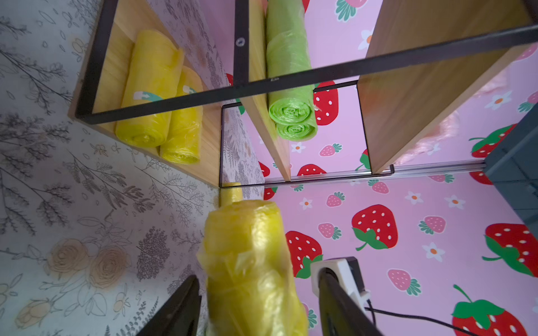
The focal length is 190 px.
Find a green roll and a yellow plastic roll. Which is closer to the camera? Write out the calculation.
Green roll: at (292, 114), depth ≈ 20.8 cm
Yellow plastic roll: at (255, 305), depth ≈ 8.3 cm
Compare the depths: 8.3 < 20.8
Answer: yellow plastic roll
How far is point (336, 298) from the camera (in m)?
0.077
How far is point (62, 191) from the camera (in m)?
0.164
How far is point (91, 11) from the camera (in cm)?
20.3
